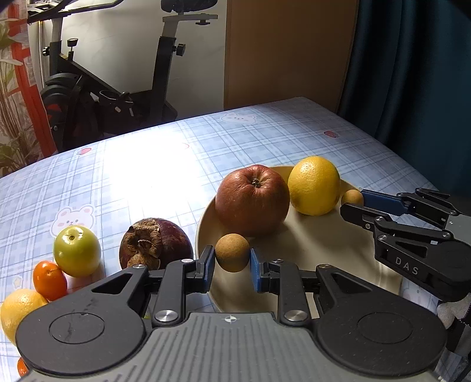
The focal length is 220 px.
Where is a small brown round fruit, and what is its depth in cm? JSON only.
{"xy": [232, 251], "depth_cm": 14.3}
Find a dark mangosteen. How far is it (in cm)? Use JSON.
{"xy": [156, 244], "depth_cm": 13.5}
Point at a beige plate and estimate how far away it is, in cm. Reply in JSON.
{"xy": [324, 250], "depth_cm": 19.3}
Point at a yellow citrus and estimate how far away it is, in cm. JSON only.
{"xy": [313, 185], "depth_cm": 18.9}
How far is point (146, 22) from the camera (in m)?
0.78
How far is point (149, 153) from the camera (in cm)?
30.5
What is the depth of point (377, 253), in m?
0.13
